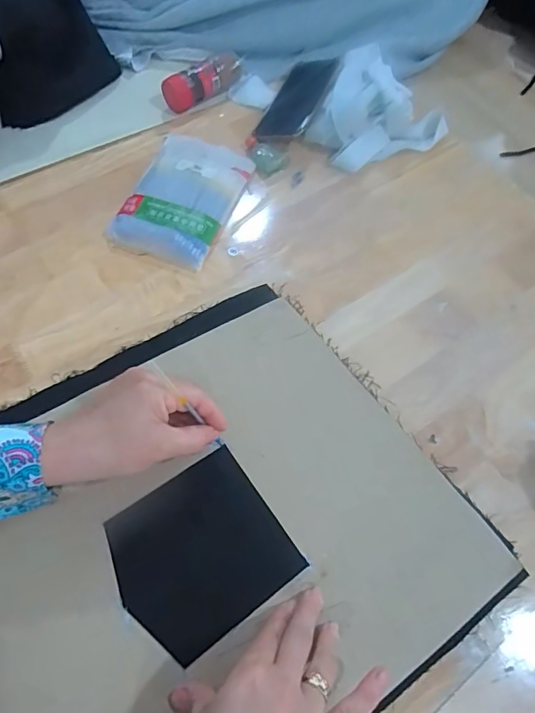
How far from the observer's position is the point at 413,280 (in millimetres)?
505

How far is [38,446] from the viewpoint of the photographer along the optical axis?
0.303m

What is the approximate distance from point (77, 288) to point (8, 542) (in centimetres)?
24.7

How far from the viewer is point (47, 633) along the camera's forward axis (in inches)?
12.61

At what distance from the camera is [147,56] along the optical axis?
65.3cm

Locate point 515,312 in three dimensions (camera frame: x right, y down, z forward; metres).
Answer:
(0.259, -0.046, 0.489)

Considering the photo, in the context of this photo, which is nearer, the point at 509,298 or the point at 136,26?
the point at 509,298

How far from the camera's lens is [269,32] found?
2.132 ft

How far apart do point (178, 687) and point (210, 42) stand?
0.740 m

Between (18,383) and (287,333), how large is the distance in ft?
0.827

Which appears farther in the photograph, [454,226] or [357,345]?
[454,226]

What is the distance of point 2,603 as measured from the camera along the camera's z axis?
0.327 m

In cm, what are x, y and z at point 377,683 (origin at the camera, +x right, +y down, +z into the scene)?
(6.8, 20.3, 29.0)

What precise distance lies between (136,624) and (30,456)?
141mm

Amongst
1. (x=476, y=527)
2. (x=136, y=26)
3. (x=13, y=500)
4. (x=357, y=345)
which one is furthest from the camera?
(x=136, y=26)

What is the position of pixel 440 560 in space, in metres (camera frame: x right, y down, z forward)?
(0.132, 0.155, 0.355)

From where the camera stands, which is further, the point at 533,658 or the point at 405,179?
the point at 405,179

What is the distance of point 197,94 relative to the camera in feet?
1.987

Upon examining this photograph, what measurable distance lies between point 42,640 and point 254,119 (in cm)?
59.5

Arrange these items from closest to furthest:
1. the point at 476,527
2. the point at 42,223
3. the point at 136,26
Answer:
the point at 476,527
the point at 42,223
the point at 136,26

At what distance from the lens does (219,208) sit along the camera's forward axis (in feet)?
1.706

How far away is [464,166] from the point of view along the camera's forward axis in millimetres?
599

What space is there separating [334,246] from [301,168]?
0.123 metres
